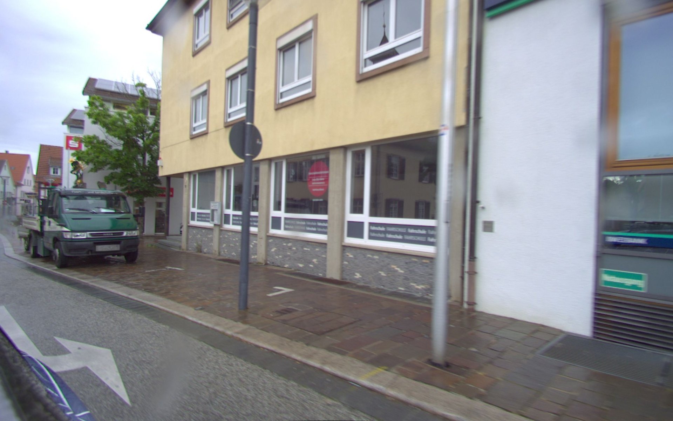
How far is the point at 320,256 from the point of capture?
8.30m

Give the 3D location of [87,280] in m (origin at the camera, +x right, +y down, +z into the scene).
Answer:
(-5.37, 1.53, 7.71)

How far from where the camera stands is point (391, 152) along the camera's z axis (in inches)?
362

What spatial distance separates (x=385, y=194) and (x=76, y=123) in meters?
32.3

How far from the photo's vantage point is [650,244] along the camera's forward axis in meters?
3.88

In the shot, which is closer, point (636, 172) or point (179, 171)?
point (636, 172)

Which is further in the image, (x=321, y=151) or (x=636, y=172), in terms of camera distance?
(x=321, y=151)

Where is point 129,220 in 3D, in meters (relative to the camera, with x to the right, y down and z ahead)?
(-6.09, 0.31, 10.58)

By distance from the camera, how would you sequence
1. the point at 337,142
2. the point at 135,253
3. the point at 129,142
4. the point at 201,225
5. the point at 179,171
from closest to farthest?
the point at 337,142, the point at 135,253, the point at 201,225, the point at 179,171, the point at 129,142

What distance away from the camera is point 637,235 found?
3.86 meters

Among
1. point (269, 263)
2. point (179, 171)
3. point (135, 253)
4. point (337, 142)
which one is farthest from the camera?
point (179, 171)

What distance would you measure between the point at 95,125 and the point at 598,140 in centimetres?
2281

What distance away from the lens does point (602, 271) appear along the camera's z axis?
4.06 m

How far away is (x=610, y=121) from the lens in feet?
13.3

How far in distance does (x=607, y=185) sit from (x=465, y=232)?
186 cm

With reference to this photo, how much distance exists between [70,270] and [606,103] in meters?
11.7

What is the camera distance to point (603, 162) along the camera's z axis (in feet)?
13.4

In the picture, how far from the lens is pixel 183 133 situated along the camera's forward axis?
14.8 meters

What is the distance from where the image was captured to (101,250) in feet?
31.3

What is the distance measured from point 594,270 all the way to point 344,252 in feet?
15.0

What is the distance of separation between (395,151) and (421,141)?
1.39m

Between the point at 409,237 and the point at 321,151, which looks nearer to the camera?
the point at 409,237

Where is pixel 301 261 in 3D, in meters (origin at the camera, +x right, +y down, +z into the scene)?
(-0.75, 1.27, 8.82)
